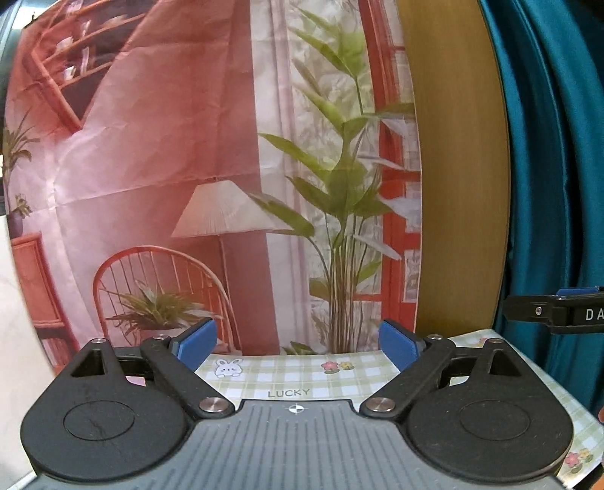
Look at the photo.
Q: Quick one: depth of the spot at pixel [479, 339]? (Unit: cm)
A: 69.9 cm
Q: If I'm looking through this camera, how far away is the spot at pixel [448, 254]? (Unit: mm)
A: 667 mm
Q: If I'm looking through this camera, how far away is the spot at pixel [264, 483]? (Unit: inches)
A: 1.5 in
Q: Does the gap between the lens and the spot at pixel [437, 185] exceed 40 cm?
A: yep
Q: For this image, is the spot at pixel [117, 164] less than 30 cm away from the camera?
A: nope
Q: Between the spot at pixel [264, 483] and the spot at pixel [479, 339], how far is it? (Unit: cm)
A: 89.0 cm
